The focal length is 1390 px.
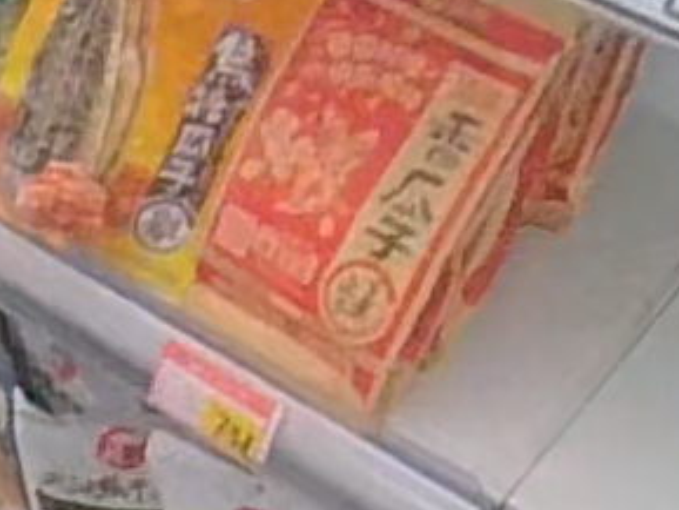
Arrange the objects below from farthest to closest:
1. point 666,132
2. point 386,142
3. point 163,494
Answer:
point 163,494 > point 666,132 > point 386,142

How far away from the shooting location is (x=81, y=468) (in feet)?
3.097

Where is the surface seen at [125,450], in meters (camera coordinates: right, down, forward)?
(-0.145, 0.133, 0.942)

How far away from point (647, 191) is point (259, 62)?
0.813 feet

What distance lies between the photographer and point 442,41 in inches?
26.17

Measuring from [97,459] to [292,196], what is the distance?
33.8 cm

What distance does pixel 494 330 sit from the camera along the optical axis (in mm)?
879

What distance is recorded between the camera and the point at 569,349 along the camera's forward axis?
33.86 inches

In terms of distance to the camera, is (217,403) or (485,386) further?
(485,386)

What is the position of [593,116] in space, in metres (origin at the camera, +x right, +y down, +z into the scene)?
(0.136, -0.075, 0.769)

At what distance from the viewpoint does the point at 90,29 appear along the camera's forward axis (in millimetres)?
716

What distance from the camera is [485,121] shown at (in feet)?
2.129

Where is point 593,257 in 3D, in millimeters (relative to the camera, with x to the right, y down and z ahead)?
(149, 1, 845)

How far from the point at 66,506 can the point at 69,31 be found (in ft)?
1.263

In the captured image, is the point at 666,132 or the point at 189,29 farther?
the point at 666,132

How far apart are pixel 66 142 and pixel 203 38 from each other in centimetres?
9.0

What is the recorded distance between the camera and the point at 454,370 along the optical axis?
887mm

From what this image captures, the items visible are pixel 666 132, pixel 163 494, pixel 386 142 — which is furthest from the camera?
pixel 163 494

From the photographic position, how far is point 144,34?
2.335 ft

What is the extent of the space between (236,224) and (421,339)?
110 millimetres

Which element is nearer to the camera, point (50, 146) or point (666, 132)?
point (50, 146)

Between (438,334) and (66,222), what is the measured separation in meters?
0.201

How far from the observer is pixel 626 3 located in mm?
420
